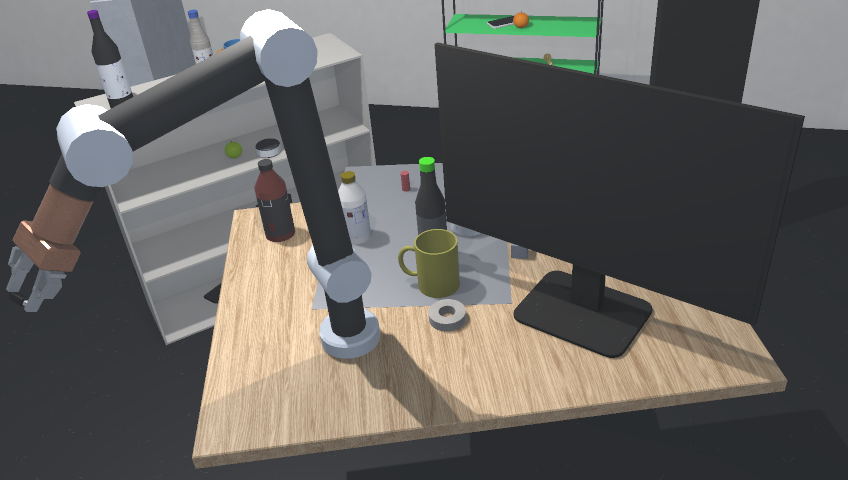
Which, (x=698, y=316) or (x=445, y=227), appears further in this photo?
(x=445, y=227)

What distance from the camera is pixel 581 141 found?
1.263 meters

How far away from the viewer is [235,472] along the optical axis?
2335 millimetres

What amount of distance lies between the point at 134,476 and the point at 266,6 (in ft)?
8.607

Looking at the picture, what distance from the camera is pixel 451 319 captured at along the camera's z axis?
4.771 ft

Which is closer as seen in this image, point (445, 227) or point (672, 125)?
point (672, 125)

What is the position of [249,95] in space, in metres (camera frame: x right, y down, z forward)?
(-0.623, -0.516, 2.795)

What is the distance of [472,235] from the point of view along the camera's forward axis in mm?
1687

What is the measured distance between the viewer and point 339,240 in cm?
129.1

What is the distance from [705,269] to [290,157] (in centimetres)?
67.8

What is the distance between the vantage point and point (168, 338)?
9.302ft

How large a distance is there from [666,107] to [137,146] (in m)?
0.753

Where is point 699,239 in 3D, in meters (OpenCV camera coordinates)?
(0.432, -0.001, 1.228)

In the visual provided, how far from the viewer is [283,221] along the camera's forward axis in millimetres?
1707

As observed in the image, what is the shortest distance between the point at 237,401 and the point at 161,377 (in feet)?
4.811

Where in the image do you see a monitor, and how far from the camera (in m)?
[613,189], 1.275 m

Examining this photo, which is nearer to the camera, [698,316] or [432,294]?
[698,316]

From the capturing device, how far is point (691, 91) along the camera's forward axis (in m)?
2.631
